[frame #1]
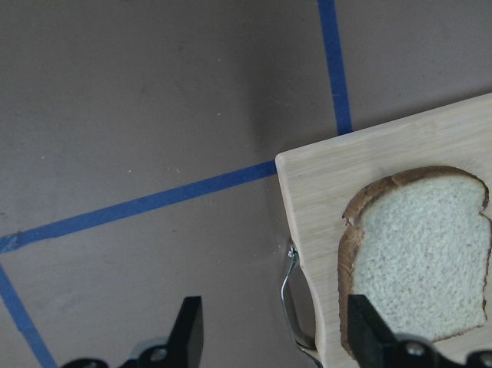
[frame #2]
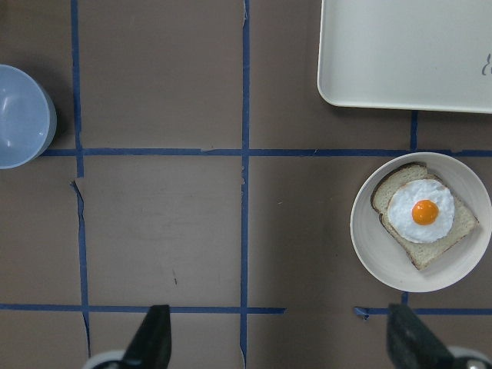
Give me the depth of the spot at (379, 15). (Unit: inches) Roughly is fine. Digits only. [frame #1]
8
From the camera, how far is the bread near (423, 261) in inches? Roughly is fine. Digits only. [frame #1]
10
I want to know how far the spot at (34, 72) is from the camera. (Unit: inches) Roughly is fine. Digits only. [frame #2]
20
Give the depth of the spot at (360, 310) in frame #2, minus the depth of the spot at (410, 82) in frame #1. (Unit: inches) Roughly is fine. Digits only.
12
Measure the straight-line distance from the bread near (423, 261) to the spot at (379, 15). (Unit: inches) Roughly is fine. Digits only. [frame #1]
6
